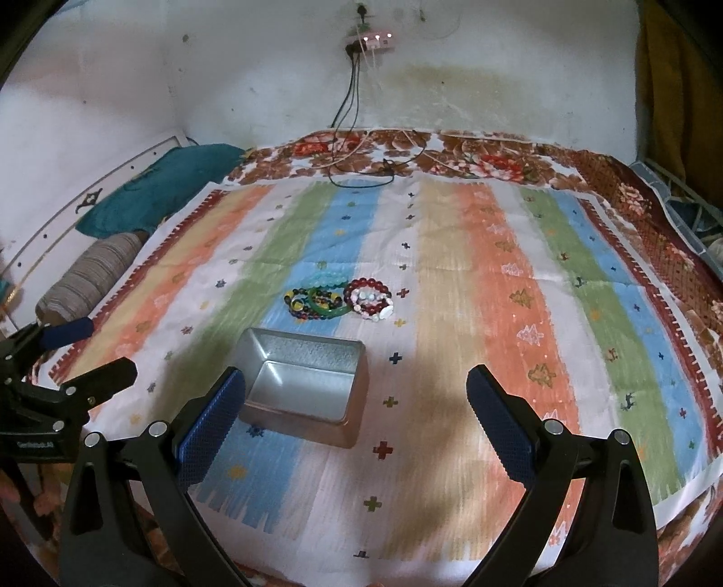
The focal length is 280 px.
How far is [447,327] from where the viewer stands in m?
0.35

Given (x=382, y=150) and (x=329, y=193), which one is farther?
(x=382, y=150)

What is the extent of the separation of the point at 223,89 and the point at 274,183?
2.052ft

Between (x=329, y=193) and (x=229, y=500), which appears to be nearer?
(x=229, y=500)

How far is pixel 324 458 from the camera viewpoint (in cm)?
24.1

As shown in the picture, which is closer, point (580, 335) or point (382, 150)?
point (580, 335)

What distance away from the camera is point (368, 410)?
11.08 inches

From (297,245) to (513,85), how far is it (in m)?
0.94

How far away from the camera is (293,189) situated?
2.433ft

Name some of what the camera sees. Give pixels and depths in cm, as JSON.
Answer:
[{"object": "striped cloth", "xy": [497, 316], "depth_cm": 35.7}]

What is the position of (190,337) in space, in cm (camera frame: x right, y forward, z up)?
(-26.8, 37.3, -6.7)

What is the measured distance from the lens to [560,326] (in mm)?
327

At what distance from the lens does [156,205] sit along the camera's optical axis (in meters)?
0.67

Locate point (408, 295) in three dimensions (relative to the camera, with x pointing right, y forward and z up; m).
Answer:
(0.069, 0.402, 0.000)

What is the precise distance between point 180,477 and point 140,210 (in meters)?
0.92

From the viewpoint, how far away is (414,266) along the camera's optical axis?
1.462ft

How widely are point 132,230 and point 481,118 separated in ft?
4.00

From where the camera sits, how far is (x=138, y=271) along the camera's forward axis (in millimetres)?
545
